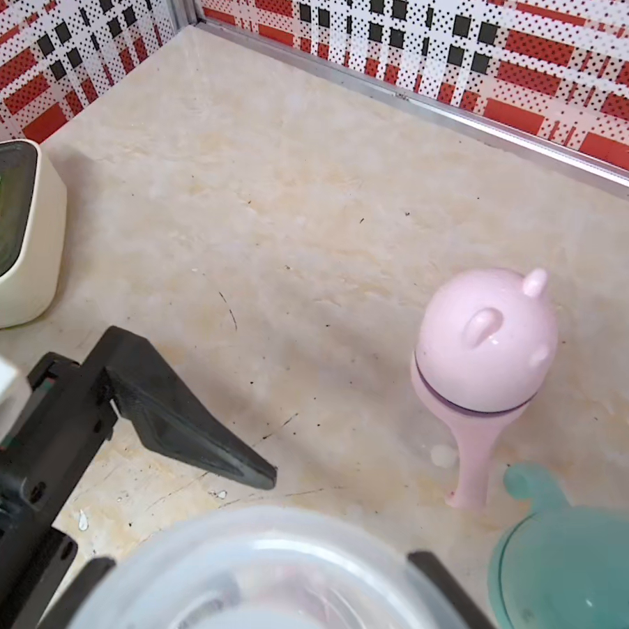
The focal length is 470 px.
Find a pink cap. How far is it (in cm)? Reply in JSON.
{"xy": [485, 350], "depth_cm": 22.9}
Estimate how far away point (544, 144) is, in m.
0.542
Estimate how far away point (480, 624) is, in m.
0.074
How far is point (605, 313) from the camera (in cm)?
41.7
